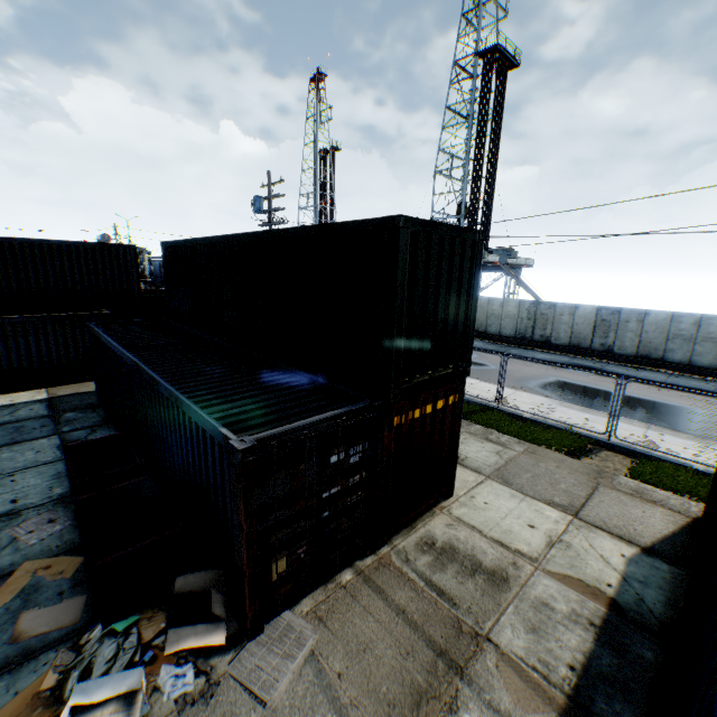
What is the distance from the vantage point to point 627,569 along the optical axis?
21.5 ft

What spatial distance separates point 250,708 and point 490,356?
22.5 meters

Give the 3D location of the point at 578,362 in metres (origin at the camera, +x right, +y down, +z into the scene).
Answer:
(13.71, 0.24, 22.33)

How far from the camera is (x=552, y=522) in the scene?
7.75 m

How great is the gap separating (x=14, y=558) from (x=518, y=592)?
8.83 meters

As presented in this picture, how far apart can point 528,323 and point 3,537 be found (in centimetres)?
2779

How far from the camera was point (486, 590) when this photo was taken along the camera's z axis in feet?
19.8

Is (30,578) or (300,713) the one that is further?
(30,578)

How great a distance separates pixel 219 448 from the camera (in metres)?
5.01

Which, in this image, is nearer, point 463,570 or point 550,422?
point 463,570

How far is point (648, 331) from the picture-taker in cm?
2114

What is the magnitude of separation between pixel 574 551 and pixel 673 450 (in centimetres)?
711

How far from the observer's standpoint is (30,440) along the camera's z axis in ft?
34.6

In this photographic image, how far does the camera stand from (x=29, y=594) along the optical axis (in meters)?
5.71

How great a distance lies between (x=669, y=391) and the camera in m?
17.8

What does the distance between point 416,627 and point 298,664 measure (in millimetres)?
1760

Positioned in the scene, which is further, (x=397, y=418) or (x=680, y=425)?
(x=680, y=425)

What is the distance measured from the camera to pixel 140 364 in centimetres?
785

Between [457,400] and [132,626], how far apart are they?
22.2 ft

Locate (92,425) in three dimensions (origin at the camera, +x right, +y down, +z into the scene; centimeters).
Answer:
(-866, 217, 1167)

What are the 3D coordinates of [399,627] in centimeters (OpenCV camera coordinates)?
(61, 403, 536)

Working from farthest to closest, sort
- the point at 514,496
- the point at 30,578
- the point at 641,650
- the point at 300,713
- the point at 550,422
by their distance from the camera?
the point at 550,422 → the point at 514,496 → the point at 30,578 → the point at 641,650 → the point at 300,713

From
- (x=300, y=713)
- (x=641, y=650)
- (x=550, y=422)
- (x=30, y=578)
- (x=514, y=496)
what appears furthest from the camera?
(x=550, y=422)
